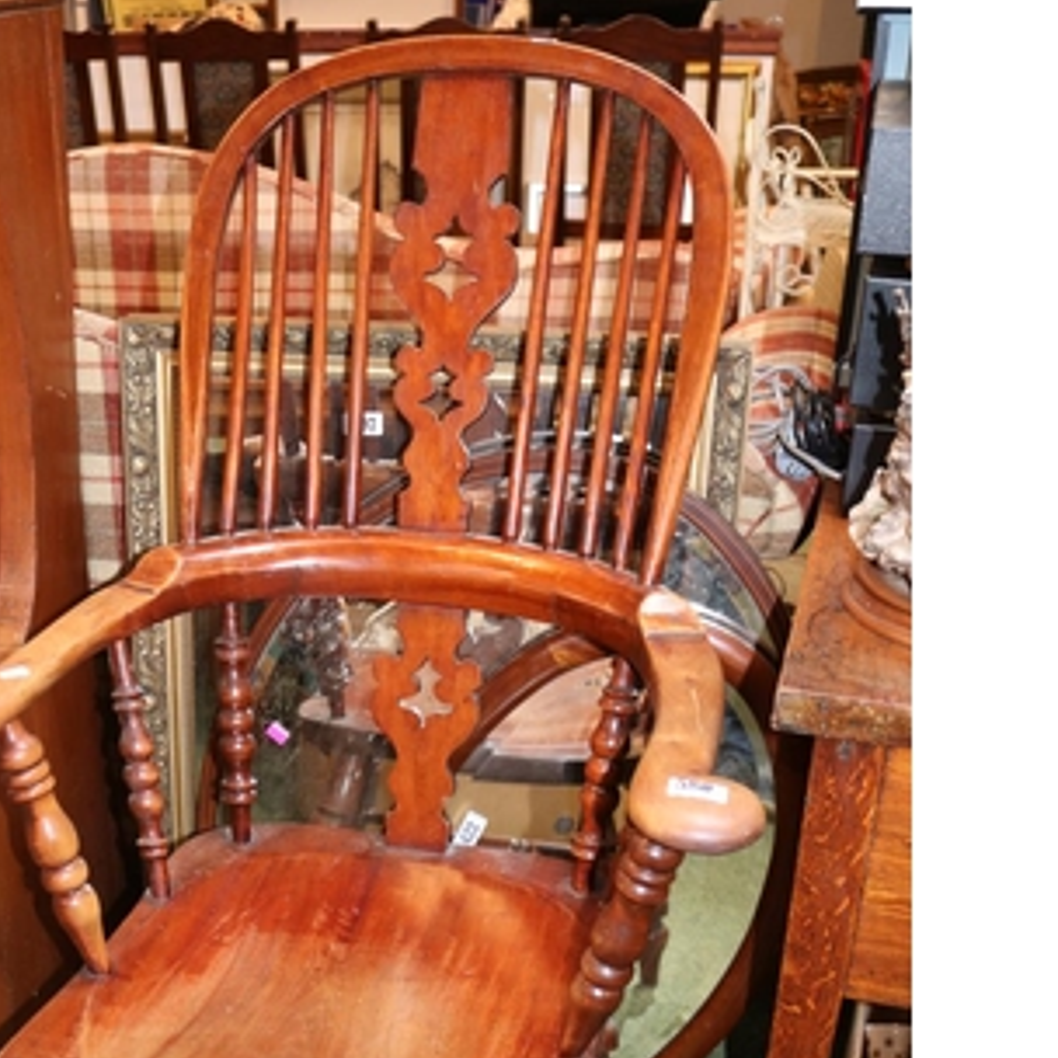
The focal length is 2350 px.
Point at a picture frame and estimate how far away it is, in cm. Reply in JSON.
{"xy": [384, 443], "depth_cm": 261.6}
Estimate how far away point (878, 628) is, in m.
1.930
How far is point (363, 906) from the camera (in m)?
2.155
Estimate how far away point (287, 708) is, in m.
2.627
